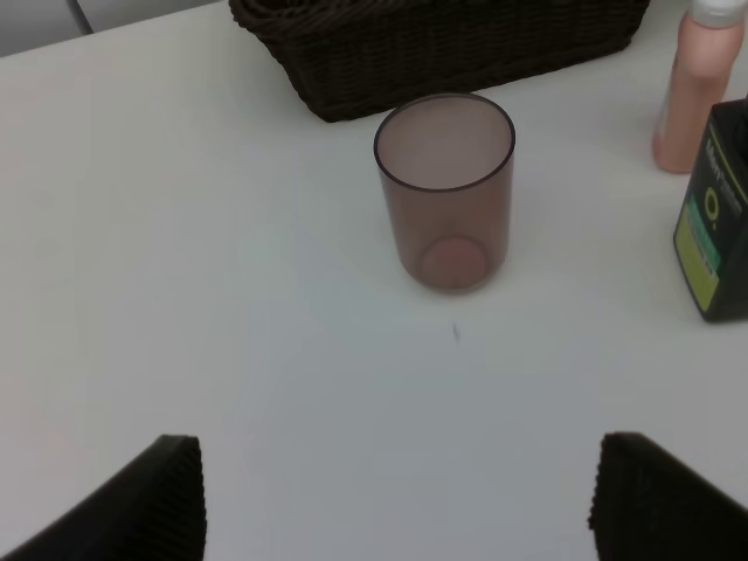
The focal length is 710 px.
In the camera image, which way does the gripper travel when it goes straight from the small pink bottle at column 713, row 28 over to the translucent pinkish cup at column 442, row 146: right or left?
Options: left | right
left
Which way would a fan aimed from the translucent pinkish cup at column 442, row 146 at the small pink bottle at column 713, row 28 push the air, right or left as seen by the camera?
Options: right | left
right
